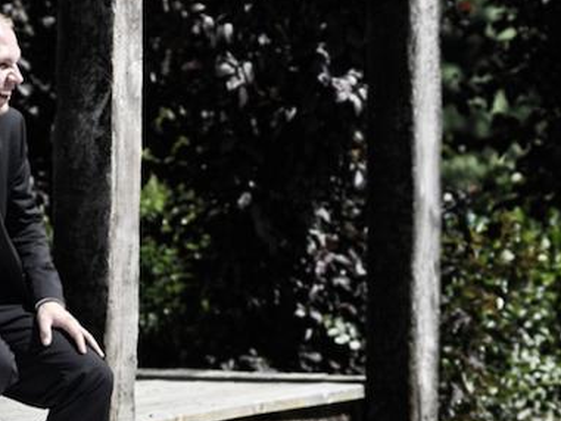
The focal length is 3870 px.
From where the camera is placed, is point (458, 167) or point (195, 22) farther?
point (458, 167)

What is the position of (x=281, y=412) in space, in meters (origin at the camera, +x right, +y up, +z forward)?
(0.01, -0.79, 15.17)

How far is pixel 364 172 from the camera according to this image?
61.7 feet

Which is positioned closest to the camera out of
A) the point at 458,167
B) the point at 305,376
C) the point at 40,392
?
the point at 40,392

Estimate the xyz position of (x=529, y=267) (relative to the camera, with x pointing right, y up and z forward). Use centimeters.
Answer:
(122, -28, 1902)

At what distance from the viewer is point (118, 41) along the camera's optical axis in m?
12.2

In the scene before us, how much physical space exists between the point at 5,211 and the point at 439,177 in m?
3.98

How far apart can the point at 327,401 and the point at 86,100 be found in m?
3.62

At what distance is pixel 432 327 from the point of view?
626 inches

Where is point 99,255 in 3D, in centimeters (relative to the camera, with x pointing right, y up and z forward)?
(-58, -14, 1236)

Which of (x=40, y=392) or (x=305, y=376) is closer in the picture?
(x=40, y=392)

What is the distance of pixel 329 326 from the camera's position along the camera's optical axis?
61.2ft

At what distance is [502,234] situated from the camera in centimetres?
1910

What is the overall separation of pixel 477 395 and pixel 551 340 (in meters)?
1.74

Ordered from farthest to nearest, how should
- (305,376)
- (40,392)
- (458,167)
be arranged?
(458,167) > (305,376) > (40,392)

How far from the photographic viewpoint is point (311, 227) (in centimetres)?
1861

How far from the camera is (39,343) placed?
1184 centimetres

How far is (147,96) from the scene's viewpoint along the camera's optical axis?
62.5 feet

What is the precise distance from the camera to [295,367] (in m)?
18.9

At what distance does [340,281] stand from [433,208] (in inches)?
114

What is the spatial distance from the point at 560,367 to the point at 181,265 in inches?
102

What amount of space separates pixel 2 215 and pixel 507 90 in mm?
8277
